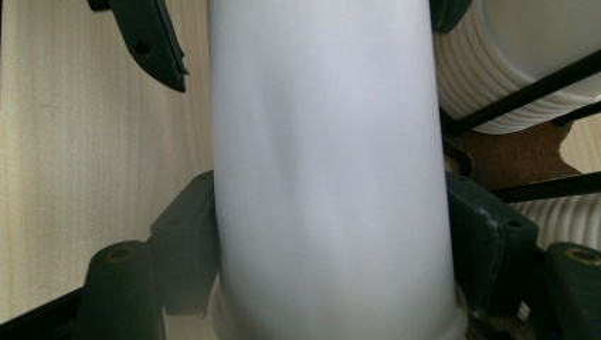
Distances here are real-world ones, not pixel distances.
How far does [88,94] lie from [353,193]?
0.504 feet

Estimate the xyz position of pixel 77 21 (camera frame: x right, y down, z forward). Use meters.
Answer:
(-0.113, -0.076, 0.155)

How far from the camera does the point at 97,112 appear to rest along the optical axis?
0.487 ft

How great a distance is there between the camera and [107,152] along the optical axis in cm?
14.6

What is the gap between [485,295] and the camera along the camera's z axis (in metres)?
0.063

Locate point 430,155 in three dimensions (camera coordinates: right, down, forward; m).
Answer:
(0.026, -0.003, 0.060)

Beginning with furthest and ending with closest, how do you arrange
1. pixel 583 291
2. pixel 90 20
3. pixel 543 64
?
pixel 90 20
pixel 543 64
pixel 583 291

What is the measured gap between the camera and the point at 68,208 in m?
0.139

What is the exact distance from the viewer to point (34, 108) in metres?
0.145

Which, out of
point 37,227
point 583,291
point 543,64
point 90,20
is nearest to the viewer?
point 583,291

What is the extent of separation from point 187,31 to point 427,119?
147 mm

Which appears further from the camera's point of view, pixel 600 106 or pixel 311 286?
pixel 600 106

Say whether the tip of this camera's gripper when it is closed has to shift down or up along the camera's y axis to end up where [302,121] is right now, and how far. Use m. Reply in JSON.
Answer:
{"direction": "up", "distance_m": 0.017}

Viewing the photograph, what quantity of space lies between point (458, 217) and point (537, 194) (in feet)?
0.216

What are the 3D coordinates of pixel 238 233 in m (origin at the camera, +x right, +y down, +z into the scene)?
(-0.012, 0.012, 0.060)

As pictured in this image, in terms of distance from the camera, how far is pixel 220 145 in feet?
0.205

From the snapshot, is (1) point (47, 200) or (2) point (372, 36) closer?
(2) point (372, 36)

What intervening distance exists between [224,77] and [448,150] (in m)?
0.141

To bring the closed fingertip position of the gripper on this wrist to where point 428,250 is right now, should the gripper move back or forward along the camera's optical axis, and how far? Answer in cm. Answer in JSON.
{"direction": "back", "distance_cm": 5.4}

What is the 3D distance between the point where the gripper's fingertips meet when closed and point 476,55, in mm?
88

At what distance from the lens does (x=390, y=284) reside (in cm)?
5.5

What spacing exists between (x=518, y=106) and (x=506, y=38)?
0.027 metres

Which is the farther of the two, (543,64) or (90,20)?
(90,20)

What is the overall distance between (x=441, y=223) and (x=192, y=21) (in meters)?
0.161

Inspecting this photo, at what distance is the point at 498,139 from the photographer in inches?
6.39

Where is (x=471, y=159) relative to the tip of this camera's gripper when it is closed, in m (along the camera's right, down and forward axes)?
(0.080, -0.014, 0.046)

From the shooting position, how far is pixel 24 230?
0.135 metres
